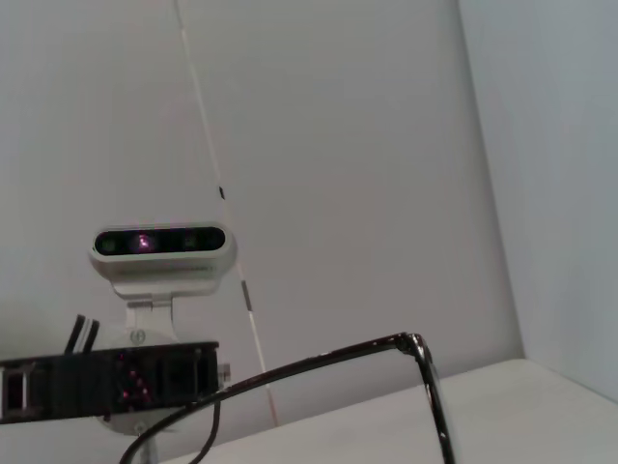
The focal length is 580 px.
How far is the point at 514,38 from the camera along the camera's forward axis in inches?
29.86

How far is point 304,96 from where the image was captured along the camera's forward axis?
0.85 metres

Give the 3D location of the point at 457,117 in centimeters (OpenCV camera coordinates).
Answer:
(21.9, -18.0, 90.9)

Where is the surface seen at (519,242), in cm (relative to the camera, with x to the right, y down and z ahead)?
(29.3, 1.2, 84.2)

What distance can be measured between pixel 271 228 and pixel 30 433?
0.44m

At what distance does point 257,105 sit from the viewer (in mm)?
833

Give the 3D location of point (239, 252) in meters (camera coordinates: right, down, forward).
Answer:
(-0.109, 0.028, 0.844)

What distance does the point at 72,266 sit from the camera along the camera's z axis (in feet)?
2.59

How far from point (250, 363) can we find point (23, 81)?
0.49 metres

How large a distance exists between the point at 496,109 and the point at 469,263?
0.24 meters

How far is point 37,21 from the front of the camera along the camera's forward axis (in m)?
0.75

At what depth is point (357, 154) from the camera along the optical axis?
2.868 feet

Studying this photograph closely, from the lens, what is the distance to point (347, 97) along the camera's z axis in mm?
864

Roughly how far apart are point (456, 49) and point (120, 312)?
626 mm

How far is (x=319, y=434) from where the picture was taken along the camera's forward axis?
2.489ft

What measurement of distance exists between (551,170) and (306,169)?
33.2cm

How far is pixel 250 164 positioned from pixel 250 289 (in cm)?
18.1

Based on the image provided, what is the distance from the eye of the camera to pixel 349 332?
0.89 meters
